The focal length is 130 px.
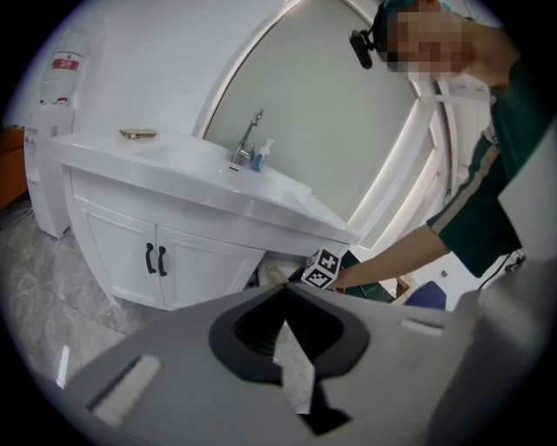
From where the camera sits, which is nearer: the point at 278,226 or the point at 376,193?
the point at 278,226

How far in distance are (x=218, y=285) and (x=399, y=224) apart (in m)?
2.594

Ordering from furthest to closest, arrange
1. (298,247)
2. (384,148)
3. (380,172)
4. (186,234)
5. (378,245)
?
(378,245), (380,172), (384,148), (298,247), (186,234)

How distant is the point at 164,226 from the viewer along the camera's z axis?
23.8 cm

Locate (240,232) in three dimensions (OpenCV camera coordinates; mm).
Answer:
(-96, 25, 307)

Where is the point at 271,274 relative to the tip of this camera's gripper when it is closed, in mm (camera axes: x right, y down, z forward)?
(-37, 125, 313)

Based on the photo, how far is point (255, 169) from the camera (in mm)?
611

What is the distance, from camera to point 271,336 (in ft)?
0.253

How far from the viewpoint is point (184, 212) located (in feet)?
0.778

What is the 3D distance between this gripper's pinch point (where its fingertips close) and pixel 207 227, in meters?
0.242

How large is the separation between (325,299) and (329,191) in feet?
3.897

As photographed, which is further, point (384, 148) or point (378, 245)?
point (378, 245)

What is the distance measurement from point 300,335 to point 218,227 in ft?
0.877

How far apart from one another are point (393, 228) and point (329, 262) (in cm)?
236.3

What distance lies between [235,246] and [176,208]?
17.0 cm

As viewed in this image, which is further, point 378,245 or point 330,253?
point 378,245

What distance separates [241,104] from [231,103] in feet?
0.189

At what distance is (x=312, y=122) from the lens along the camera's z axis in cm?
77.2

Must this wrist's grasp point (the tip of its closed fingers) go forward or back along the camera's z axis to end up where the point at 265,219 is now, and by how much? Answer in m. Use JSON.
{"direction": "forward", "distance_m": 0.186}

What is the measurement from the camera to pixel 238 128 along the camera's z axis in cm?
67.6

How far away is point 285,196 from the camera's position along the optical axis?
2.248 feet

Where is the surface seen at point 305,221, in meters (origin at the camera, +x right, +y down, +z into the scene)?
(0.063, -0.001, 0.337)

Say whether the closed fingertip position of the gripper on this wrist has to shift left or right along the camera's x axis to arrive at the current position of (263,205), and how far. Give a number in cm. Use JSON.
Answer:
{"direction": "left", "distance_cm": 4.4}

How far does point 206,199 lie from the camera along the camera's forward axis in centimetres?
22.5

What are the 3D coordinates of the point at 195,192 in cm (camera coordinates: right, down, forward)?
(-15.5, -5.4, 21.1)

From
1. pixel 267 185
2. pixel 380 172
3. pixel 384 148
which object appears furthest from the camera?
pixel 380 172

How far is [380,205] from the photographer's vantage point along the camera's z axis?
1224mm
